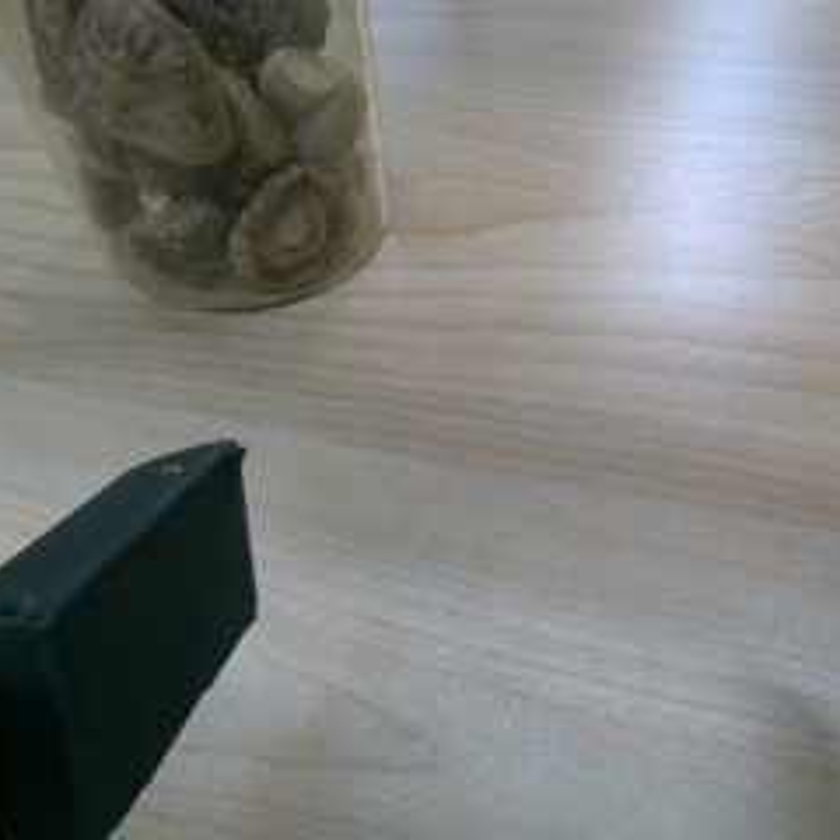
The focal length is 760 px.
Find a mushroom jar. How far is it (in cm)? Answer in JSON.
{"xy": [197, 96], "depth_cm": 12.4}
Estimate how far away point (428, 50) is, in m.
0.23
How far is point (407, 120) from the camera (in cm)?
20.8
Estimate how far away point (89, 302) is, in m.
0.16
